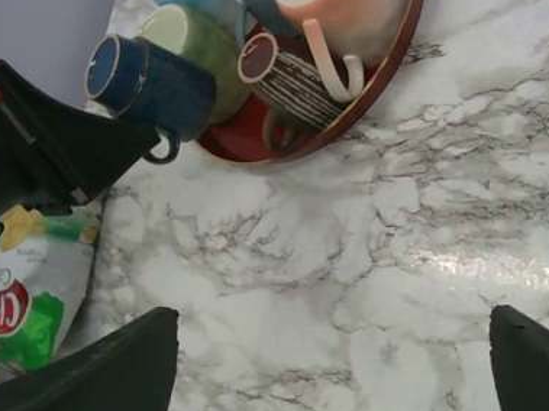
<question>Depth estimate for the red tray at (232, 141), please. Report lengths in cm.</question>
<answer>56.9 cm</answer>
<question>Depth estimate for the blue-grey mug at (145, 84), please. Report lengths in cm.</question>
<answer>40.7 cm</answer>
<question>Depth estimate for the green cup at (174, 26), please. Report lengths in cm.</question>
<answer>50.4 cm</answer>
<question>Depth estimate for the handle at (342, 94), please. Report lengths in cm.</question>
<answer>45.0 cm</answer>
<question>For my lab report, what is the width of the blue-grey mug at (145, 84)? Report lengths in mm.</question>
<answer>58 mm</answer>
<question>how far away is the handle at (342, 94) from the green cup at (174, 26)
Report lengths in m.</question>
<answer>0.178 m</answer>
